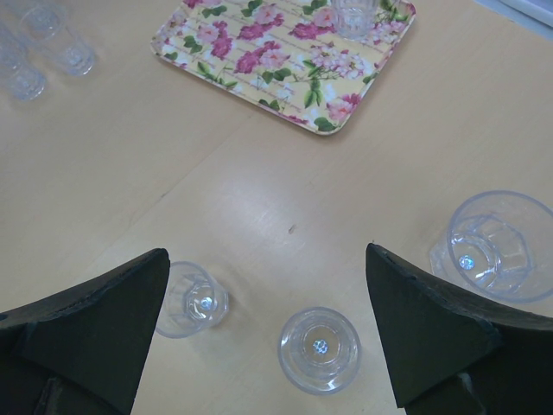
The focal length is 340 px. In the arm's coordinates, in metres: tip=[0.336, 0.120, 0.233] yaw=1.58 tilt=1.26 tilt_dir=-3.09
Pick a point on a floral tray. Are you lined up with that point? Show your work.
Floral tray: pixel (277, 55)
Spot straight below the gripper: (301, 305)
Gap right in the picture: about -0.020 m
Gap up in the picture: about 0.307 m
Picture right, in the arm's axes = (cos(yaw), sin(yaw)) = (cos(1.58), sin(1.58)) = (-0.009, 1.000)
Picture up, in the arm's axes = (-sin(yaw), cos(yaw)) = (-1.000, -0.009)
Move = gap right * picture right + gap up * picture up = -0.020 * (-0.009, 1.000) + 0.307 * (-1.000, -0.009) = (-0.307, -0.023) m
Goal = tip + move = (0.336, 0.120) + (-0.307, -0.023) = (0.029, 0.097) m
Distance to move = sqrt((-0.307)^2 + (-0.023)^2) = 0.308 m
Lined up (within 0.02 m)? 0.308 >= 0.02, so no
